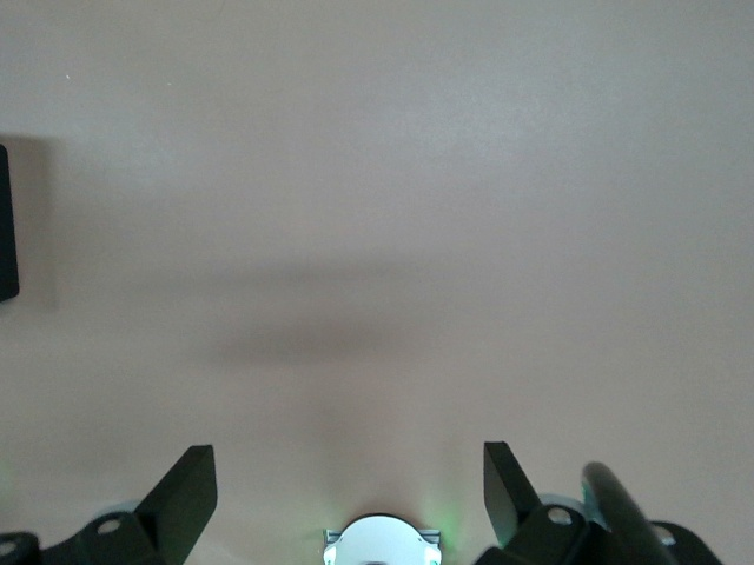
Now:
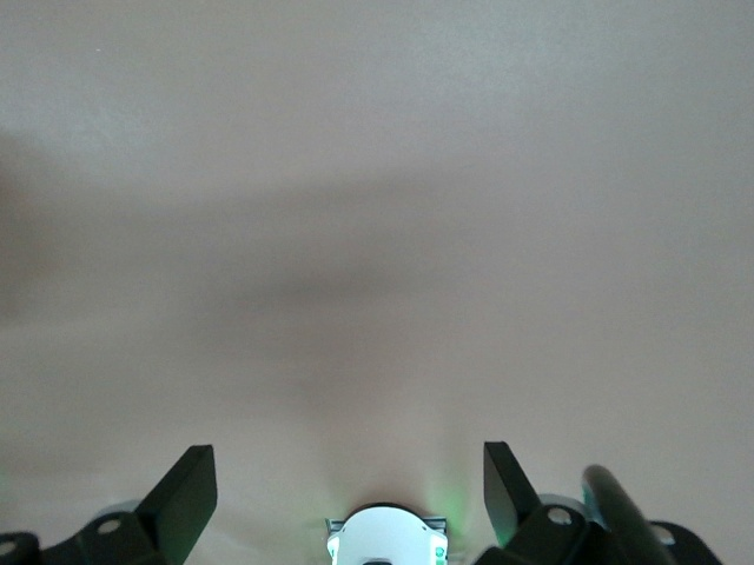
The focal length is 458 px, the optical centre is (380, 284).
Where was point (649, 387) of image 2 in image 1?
[629, 405]
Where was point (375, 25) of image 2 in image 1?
[401, 79]
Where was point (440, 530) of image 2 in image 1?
[434, 544]
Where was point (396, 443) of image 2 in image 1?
[396, 452]
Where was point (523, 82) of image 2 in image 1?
[520, 132]
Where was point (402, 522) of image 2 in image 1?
[398, 531]
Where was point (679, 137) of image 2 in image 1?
[647, 182]
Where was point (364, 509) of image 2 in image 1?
[361, 518]
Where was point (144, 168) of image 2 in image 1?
[192, 185]
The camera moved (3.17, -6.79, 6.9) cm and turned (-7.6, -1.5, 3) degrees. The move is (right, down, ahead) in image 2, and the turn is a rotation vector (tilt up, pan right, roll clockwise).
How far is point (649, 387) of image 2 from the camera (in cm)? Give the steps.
In image 1: (629, 405)
Lens distortion: small
With the camera's turn undone = (629, 405) rotated by (7.6, 1.5, -3) degrees = (643, 330)
Shift in y = 330 - 387 = -57 px
Pixels from centre = 330 - 284 = 46 px
Depth = (focal length * move down - pixels from centre * move ahead) / shift = (458 * (-6.79) - 46 * 6.9) / (-57) = (-3109.82 - 317.4) / (-57) = -3427.22 / (-57) = 60.1 cm
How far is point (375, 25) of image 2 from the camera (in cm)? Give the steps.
In image 1: (401, 79)
Lens distortion: small
With the camera's turn undone = (401, 79) rotated by (7.6, 1.5, -3) degrees = (402, -1)
Shift in x = 402 - 375 = 27 px
Pixels from centre = 402 - 380 = 22 px
Depth = (focal length * move right - pixels from centre * move ahead) / shift = (458 * 3.17 - 22 * 6.9) / 27 = (1451.86 - 151.8) / 27 = 1300.06 / 27 = 48.2 cm
